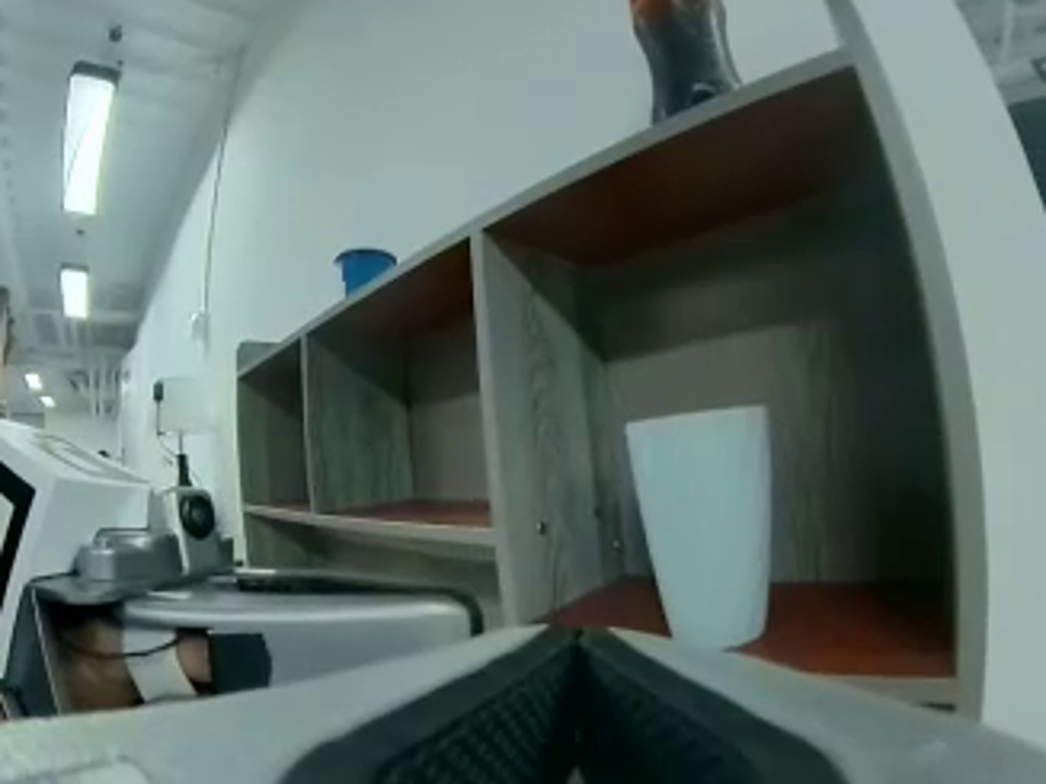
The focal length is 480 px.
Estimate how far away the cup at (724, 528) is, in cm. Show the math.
True size: about 6.3 cm
Edge pixels: (649, 535), (770, 524)
Size in the image = sqrt((770 - 649)^2 + (535 - 524)^2) = 121 px
Distance = focal length * true size / size in the image = 480 * 6.3 / 121 = 25.0 cm
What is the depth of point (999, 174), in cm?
23.6
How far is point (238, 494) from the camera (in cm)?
110.3
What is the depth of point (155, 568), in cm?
12.7
